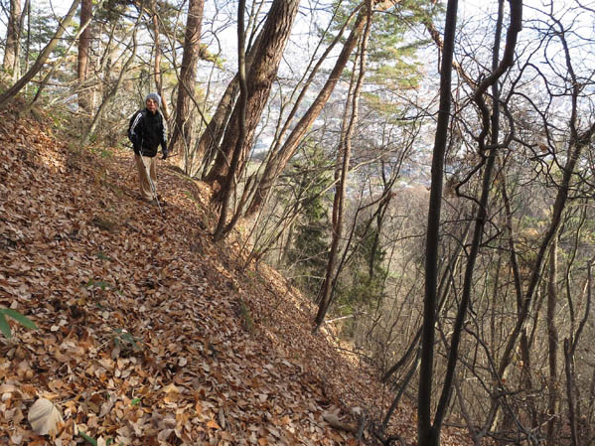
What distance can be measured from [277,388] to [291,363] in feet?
3.47

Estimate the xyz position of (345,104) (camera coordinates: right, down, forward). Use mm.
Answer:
(1229, -3047, 10384)

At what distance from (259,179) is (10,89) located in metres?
4.62

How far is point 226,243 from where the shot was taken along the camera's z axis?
30.1 ft

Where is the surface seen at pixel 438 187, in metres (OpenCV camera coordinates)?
(1.30, -0.33, 3.72)

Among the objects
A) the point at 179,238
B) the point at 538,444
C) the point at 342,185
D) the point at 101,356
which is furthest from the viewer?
the point at 342,185

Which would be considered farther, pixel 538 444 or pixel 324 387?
pixel 324 387

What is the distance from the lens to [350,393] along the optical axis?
7.34 meters

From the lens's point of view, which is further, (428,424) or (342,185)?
(342,185)

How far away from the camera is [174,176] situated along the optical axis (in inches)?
386

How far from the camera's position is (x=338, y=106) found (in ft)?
38.4

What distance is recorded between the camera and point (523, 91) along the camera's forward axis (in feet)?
24.8

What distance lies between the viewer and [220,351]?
529 centimetres

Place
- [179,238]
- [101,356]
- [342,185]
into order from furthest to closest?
[342,185] > [179,238] > [101,356]

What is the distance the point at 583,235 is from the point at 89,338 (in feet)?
38.2

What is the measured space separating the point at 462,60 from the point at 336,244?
546 cm

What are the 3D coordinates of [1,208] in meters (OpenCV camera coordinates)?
(-3.77, -0.19, 5.12)

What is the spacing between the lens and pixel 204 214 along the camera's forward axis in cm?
897

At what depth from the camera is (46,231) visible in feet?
17.5

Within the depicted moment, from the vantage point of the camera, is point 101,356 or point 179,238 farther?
point 179,238

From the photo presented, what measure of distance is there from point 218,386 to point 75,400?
5.03 feet

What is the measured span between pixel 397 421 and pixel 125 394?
5186 mm

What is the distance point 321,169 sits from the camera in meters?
9.49
